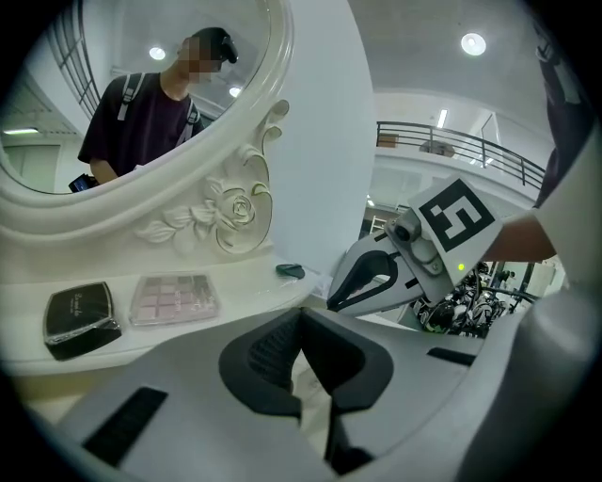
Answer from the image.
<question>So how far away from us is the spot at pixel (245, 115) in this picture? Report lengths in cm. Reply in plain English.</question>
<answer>From the viewpoint of this photo, the spot at pixel (245, 115) is 17.3cm away.</answer>
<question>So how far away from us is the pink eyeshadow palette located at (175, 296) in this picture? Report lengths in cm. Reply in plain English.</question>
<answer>From the viewpoint of this photo, the pink eyeshadow palette located at (175, 296) is 11.4cm away.</answer>
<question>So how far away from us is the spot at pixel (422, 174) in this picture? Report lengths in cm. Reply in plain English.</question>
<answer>From the viewpoint of this photo, the spot at pixel (422, 174) is 242.4cm away.</answer>
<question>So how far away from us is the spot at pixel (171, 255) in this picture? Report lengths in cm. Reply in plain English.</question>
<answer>From the viewpoint of this photo, the spot at pixel (171, 255) is 15.7cm away.</answer>
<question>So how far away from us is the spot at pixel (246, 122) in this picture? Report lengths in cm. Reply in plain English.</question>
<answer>From the viewpoint of this photo, the spot at pixel (246, 122) is 18.0cm away.</answer>
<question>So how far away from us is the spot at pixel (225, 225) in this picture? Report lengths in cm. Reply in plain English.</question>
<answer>From the viewpoint of this photo, the spot at pixel (225, 225) is 20.4cm away.</answer>
